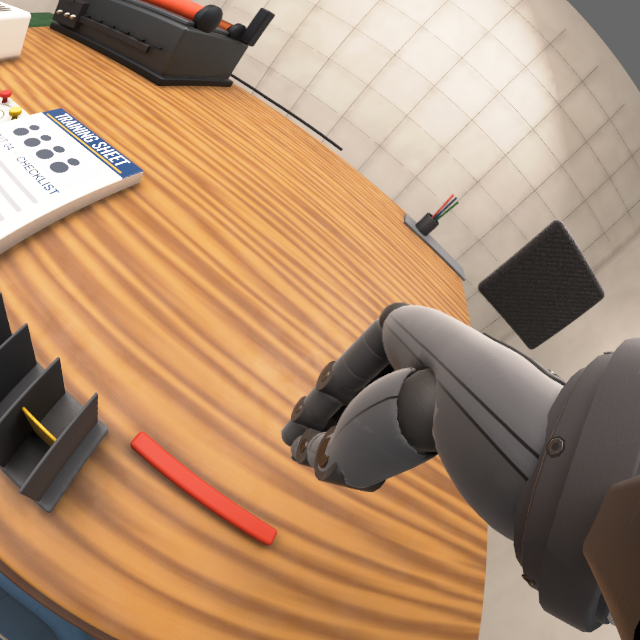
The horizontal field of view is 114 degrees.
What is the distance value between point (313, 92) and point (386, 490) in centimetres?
226.7

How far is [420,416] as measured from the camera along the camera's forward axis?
0.259 feet

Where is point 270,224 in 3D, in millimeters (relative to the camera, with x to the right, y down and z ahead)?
(-103, -200, 649)

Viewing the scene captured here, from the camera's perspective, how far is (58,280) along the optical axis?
303 mm

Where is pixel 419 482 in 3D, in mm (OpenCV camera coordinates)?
(166, 270, 472)

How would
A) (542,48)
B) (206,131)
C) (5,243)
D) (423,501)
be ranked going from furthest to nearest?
1. (542,48)
2. (206,131)
3. (423,501)
4. (5,243)

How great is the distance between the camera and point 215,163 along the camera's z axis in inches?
26.30

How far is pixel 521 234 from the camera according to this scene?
196.5cm

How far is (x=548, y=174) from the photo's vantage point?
5.435 ft

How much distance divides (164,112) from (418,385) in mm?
949

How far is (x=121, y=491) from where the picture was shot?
0.771ft

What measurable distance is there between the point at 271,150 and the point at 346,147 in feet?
4.29

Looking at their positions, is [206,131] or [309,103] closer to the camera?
[206,131]

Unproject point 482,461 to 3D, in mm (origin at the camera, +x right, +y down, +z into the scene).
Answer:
(33, 29, 56)

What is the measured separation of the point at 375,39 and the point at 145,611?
2489 millimetres

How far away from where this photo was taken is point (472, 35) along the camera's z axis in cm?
129.1

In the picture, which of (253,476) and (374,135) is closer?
(253,476)

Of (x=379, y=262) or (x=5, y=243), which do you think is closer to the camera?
(x=5, y=243)

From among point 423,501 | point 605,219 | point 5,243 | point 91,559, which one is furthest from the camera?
point 605,219

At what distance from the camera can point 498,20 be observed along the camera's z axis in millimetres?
1162

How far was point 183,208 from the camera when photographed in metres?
0.52

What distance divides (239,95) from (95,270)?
1187mm

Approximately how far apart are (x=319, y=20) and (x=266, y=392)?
7.634 ft
